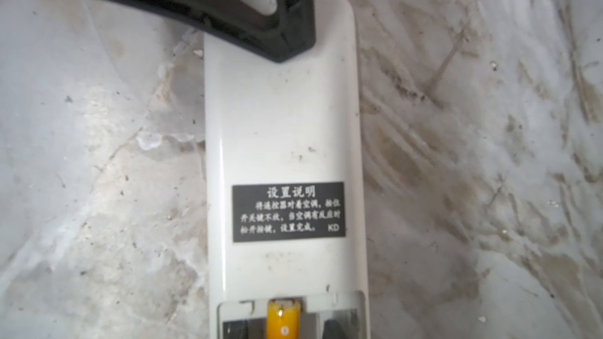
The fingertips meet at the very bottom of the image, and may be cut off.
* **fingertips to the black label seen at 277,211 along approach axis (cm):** 1.5
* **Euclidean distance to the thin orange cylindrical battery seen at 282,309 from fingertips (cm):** 1.3
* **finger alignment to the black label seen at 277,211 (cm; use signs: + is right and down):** [-0.2, -3.6]
